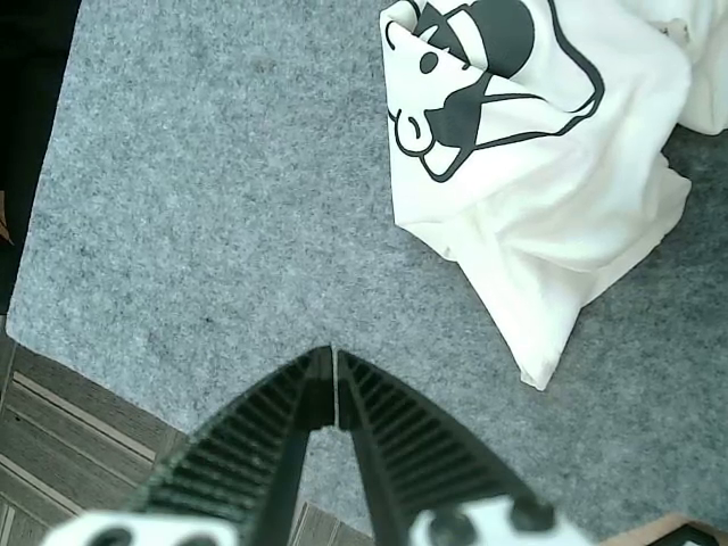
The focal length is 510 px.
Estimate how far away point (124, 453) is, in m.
1.242
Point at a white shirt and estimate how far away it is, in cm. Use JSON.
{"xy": [546, 193], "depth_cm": 21.8}
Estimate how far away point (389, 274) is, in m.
0.287
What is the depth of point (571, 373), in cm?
25.9
